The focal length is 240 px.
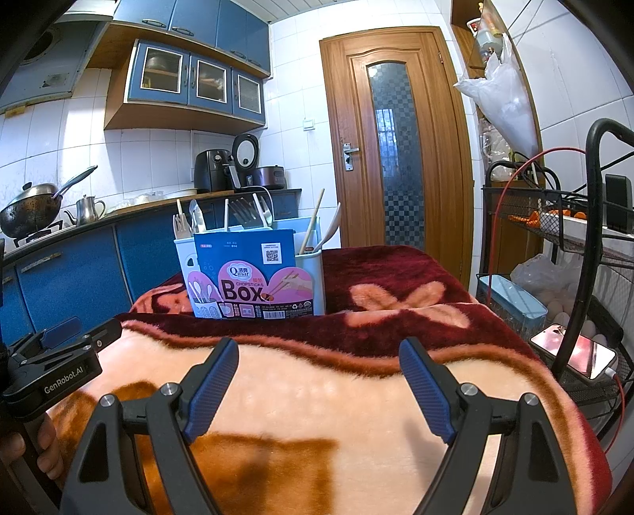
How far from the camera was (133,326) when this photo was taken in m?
0.278

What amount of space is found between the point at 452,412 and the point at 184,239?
12.22 inches

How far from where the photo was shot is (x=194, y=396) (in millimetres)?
67

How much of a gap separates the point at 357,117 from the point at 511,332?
4.898 feet

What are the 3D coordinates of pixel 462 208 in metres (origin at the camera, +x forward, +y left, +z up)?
(1.222, -0.856, 0.394)

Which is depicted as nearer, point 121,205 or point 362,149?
point 121,205

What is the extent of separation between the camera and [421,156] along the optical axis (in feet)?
3.988

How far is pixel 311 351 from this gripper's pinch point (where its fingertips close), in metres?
0.093

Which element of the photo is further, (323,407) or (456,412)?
(323,407)

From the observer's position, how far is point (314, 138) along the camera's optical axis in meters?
1.432

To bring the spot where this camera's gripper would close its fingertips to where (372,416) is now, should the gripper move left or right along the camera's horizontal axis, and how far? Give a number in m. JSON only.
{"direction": "right", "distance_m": 0.035}

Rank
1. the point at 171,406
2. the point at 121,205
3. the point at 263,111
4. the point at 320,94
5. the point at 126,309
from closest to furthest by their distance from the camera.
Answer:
the point at 171,406 → the point at 126,309 → the point at 121,205 → the point at 320,94 → the point at 263,111

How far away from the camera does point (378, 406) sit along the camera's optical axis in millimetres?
146

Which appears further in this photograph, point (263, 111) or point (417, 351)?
point (263, 111)

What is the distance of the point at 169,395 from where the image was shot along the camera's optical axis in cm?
6.4

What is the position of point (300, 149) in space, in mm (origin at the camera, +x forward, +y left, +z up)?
(1495, 117, 852)

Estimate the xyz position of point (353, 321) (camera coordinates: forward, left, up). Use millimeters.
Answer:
(260, -39, -50)

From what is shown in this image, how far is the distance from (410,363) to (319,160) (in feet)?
5.209

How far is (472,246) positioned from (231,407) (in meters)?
1.520

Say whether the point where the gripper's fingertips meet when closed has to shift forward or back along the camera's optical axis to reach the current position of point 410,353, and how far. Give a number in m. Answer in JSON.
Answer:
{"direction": "back", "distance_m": 0.030}

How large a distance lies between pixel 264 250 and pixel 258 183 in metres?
1.323

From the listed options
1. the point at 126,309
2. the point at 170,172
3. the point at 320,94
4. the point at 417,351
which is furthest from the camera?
the point at 320,94

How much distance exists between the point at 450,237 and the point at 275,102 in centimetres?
151.2

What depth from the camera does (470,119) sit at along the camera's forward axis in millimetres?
998

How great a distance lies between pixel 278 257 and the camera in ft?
0.837

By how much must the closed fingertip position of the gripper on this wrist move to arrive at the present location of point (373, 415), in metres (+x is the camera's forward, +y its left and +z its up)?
(0.010, -0.036, -0.056)

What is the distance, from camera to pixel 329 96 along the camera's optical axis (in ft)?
4.146
